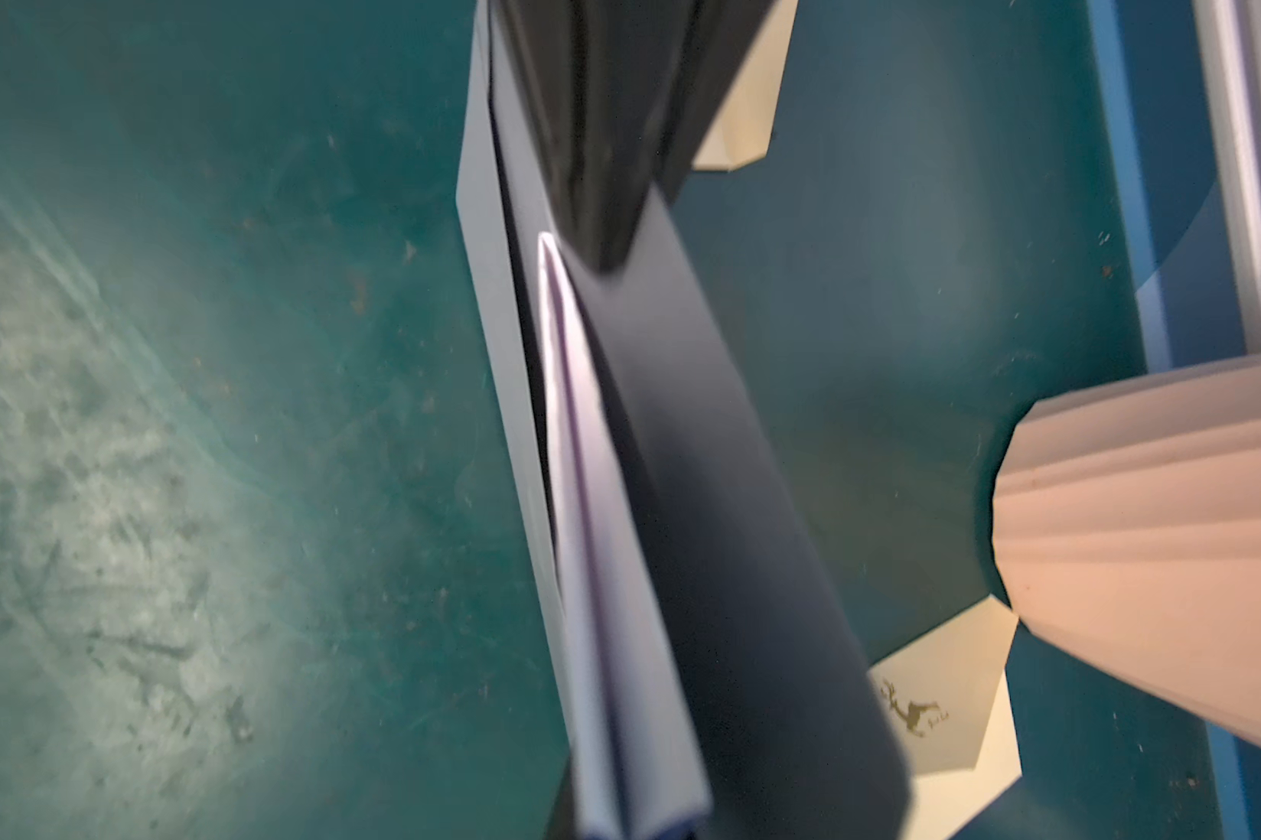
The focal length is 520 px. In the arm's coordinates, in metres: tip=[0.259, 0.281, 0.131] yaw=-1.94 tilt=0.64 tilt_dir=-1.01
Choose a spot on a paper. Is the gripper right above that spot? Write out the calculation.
Paper: at (641, 789)
Where the gripper would land: (480, 575)
Error right in the picture ≈ -0.009 m, ignoring height (the point only appears right of the landing spot because of the viewpoint)
Error up in the picture ≈ 0.009 m, ignoring height (the point only appears below the landing spot because of the viewpoint)
Picture right, in the arm's axes = (cos(yaw), sin(yaw)) = (cos(-1.94), sin(-1.94)) = (-0.361, -0.933)
Picture up, in the arm's axes = (-sin(yaw), cos(yaw)) = (0.933, -0.361)
Move = error right × picture right + error up × picture up = -0.009 × (-0.361, -0.933) + 0.009 × (0.933, -0.361) = (0.012, 0.005) m
Goal = tip + move = (0.259, 0.281) + (0.012, 0.005) = (0.271, 0.286) m
Distance to move = √(0.012² + 0.005²) = 0.013 m
Lined up (within 0.02 m)? 0.013 < 0.02, so yes
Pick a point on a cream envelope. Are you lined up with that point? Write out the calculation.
Cream envelope: at (943, 680)
Where the gripper would land: (480, 575)
Error right in the picture ≈ 0.269 m
Error up in the picture ≈ -0.079 m
Picture right, in the arm's axes = (cos(yaw), sin(yaw)) = (cos(-1.94), sin(-1.94)) = (-0.361, -0.933)
Picture up, in the arm's axes = (-sin(yaw), cos(yaw)) = (0.933, -0.361)
Move = error right × picture right + error up × picture up = 0.269 × (-0.361, -0.933) + (-0.079) × (0.933, -0.361) = (-0.171, -0.222) m
Goal = tip + move = (0.259, 0.281) + (-0.171, -0.222) = (0.088, 0.059) m
Distance to move = √((-0.171)² + (-0.222)²) = 0.280 m
Lined up (within 0.02 m)? 0.280 ≥ 0.02, so no
